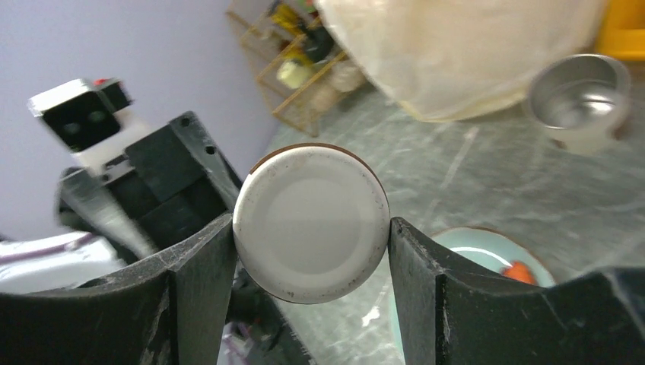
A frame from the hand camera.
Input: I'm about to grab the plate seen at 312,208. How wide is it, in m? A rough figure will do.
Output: around 0.06 metres
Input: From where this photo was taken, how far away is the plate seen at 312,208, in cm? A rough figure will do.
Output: around 13 centimetres
